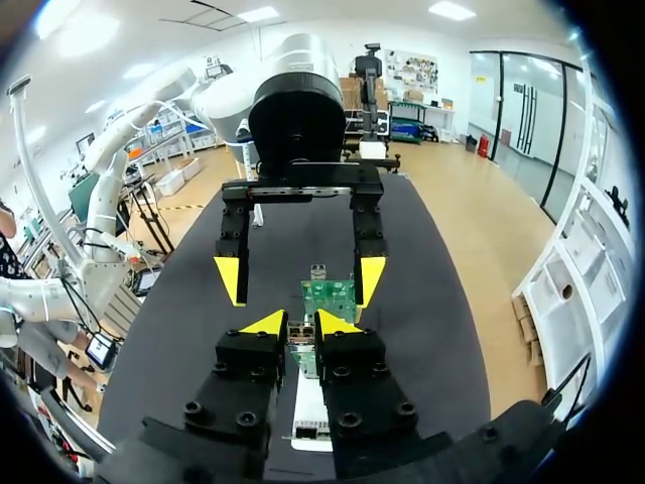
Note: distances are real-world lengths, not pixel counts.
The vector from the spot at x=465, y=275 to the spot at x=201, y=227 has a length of 153 cm.
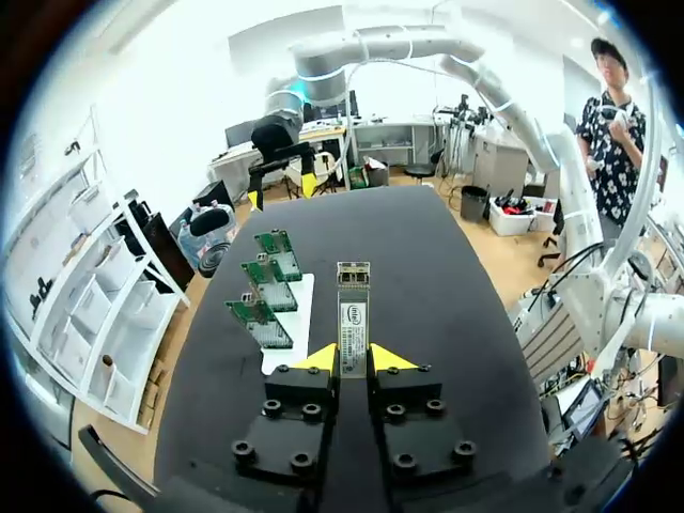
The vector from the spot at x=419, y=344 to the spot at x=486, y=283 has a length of 21 cm.
